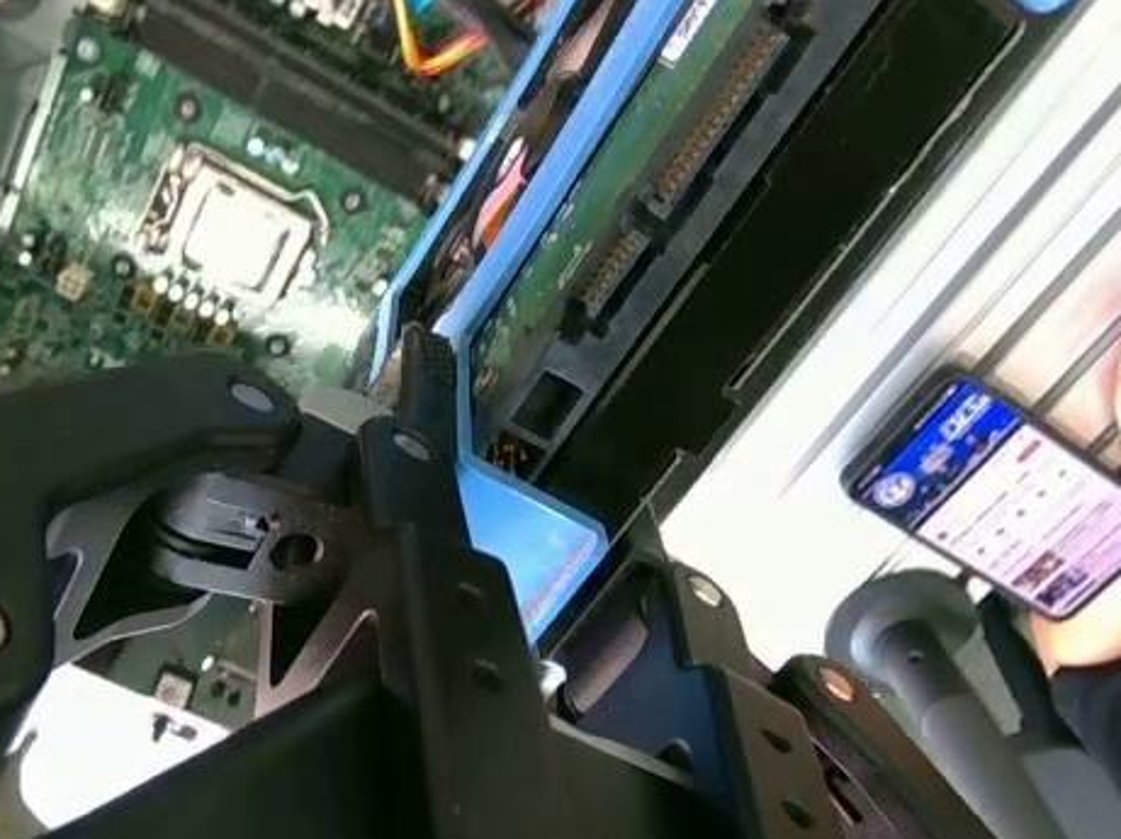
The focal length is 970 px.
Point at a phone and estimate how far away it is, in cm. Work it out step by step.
Pixel: (966, 473)
Opposite edges: (967, 567), (1049, 432)
Span in the image = sqrt((1049 - 967)**2 + (567 - 432)**2) = 158 px
True span ~ 7.8 cm
Distance from the camera = focal length * true span / span in the image = 970 * 7.8 / 158 = 47.9 cm
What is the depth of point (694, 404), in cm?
13.4
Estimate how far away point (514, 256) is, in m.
0.15
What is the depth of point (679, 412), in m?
0.14
